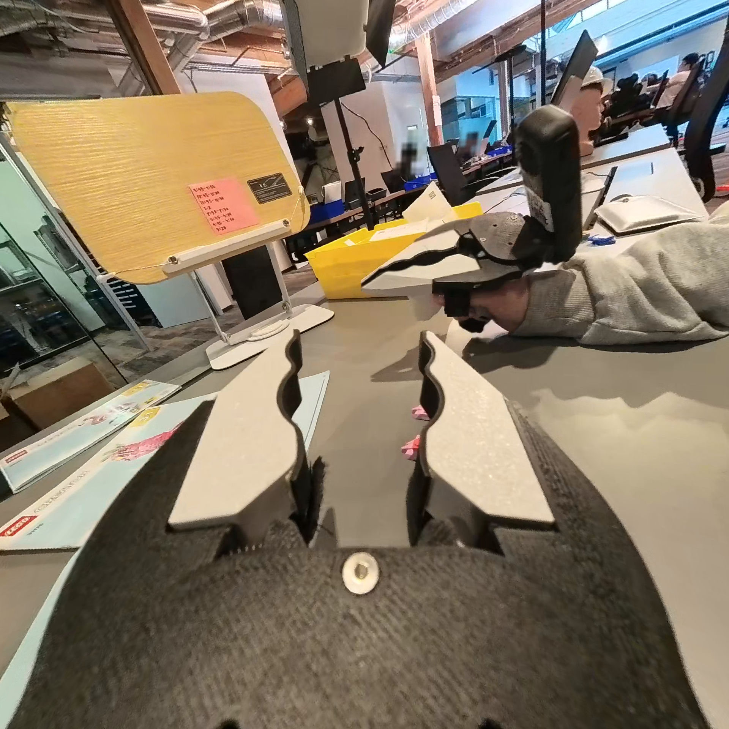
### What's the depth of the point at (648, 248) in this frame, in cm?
25.7 centimeters

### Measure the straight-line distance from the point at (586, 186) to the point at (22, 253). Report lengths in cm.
596.1 centimeters

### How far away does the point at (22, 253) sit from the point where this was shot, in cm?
392.9 centimeters

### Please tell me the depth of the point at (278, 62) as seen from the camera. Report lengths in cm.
458.3 centimeters

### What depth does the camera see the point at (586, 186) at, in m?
0.987 meters

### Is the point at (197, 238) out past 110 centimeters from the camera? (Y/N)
N

